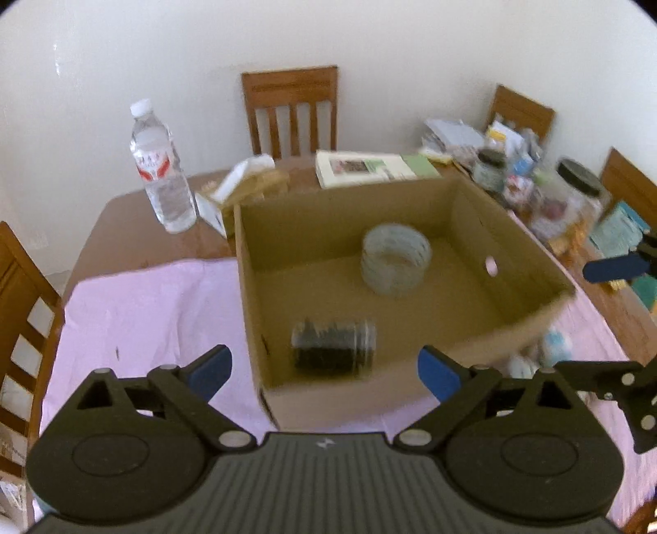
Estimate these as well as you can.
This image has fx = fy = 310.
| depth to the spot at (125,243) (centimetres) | 44.7 |
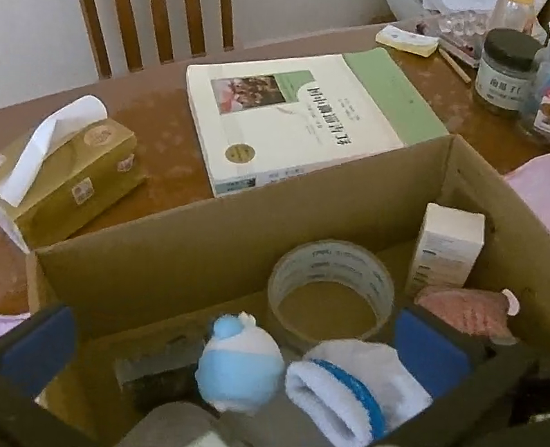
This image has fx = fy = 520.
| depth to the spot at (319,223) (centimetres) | 34.5 |
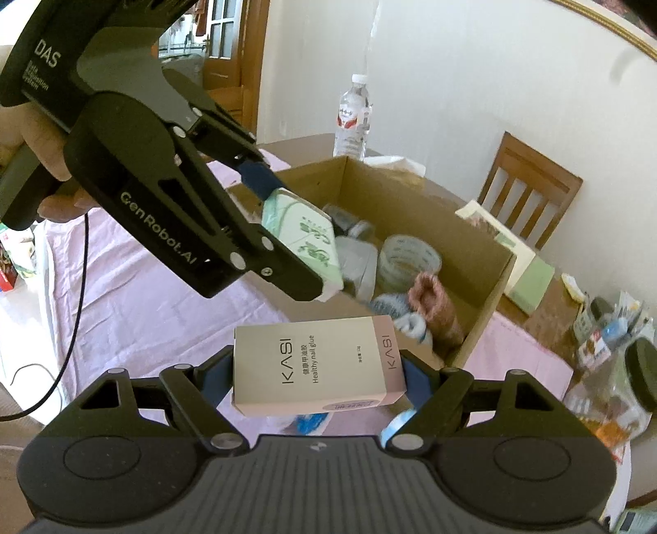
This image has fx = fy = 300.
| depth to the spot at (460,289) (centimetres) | 39.8 |
